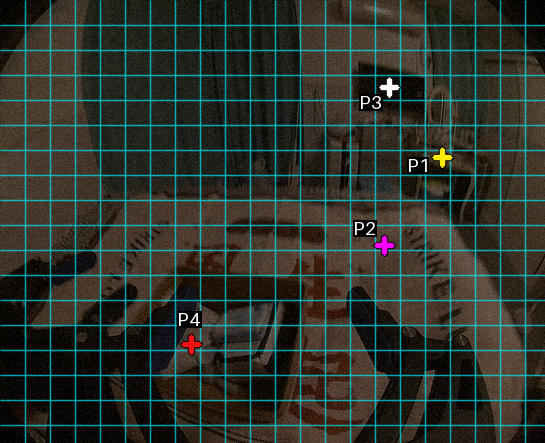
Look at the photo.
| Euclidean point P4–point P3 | 2.31 meters |
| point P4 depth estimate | 0.25 meters |
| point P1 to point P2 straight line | 1.75 meters |
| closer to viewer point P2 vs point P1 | point P2 |
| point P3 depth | 1.44 meters |
